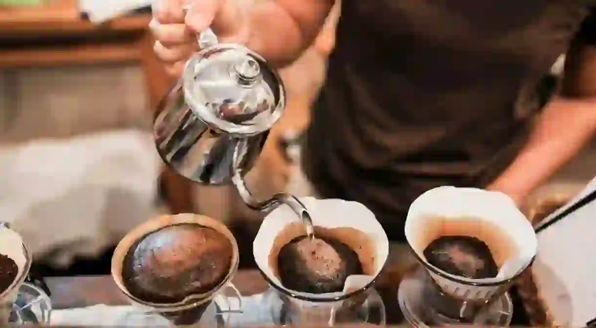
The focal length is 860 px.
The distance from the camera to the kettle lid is 30.3 inches.
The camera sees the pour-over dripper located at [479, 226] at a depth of 31.5 inches.
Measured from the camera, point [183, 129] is 31.8 inches away.
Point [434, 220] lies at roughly 31.3 inches from the camera.
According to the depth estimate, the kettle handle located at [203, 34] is 32.3 inches from the camera.
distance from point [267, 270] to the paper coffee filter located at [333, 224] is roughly 3.4 inches
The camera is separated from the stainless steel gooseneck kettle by 30.1 inches.
